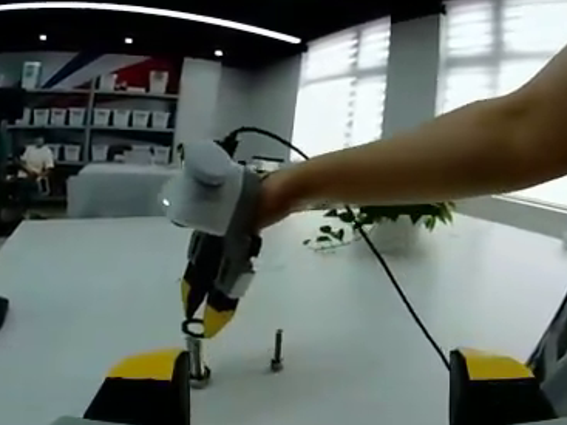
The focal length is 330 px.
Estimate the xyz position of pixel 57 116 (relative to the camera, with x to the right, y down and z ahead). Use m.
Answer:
(-3.322, -1.376, 3.803)

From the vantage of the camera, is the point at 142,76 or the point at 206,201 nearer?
the point at 206,201

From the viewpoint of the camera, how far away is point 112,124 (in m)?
4.337

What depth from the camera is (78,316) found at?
44.9 cm

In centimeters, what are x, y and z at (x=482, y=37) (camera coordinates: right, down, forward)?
(167.2, -151.1, 212.5)

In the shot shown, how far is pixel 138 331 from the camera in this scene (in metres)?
0.450

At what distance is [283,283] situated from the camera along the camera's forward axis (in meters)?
0.712

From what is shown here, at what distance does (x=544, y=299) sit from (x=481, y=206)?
1.805 meters

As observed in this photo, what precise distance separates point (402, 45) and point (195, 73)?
351.2cm

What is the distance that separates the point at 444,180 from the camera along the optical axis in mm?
261

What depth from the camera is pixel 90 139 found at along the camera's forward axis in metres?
4.200

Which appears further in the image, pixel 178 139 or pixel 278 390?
pixel 178 139

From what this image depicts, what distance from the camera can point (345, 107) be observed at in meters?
3.738

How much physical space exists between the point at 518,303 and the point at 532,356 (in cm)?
26.6

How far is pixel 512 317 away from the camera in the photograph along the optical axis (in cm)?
56.1

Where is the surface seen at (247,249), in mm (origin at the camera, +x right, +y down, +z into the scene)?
(-34, 35, 307)

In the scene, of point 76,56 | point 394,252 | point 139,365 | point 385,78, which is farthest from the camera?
point 76,56

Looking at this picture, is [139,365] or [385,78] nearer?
[139,365]

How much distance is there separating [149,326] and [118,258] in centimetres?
32.8

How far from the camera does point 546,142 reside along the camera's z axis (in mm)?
205

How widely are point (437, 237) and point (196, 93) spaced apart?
4.844m

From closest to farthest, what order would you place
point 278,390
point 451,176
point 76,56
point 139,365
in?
point 139,365, point 451,176, point 278,390, point 76,56

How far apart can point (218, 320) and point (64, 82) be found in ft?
17.461
